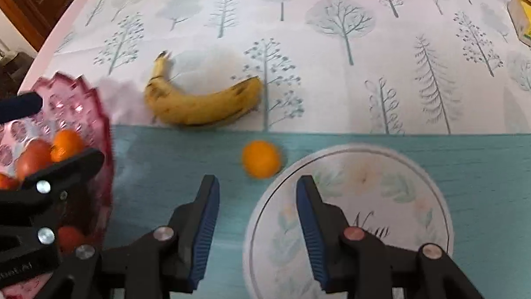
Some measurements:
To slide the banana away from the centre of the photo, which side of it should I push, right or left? right
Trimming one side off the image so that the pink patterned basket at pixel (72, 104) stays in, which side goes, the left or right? right
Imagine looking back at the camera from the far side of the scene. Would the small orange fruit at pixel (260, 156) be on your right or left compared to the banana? left
